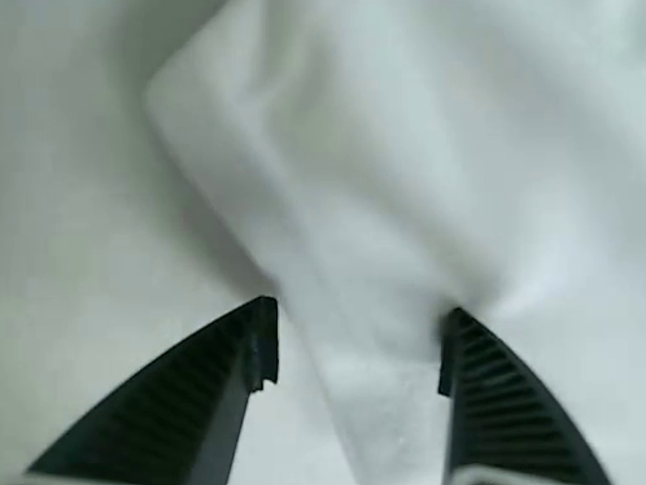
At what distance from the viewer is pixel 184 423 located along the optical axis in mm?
93

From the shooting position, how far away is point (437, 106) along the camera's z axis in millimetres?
107

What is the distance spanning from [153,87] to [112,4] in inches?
0.57

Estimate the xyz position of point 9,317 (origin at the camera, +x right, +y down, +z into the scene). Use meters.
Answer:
(-0.069, 0.017, 0.129)

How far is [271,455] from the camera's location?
0.497 feet

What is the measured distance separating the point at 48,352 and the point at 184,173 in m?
0.057

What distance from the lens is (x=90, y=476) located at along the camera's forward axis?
8.2 cm

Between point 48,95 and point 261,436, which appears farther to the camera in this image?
point 261,436

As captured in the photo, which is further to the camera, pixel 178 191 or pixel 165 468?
pixel 178 191

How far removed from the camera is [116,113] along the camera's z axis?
0.104 m

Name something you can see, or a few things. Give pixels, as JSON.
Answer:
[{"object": "white shirt", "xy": [426, 157]}]

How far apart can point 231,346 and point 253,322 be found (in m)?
0.012

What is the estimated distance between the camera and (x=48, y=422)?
0.473ft

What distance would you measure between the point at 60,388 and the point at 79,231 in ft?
0.147

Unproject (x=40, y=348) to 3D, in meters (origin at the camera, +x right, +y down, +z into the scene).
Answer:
(-0.064, 0.024, 0.132)

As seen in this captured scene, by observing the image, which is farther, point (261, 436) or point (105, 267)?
point (261, 436)

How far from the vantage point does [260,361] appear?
12.3cm

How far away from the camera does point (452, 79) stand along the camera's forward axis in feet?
0.344
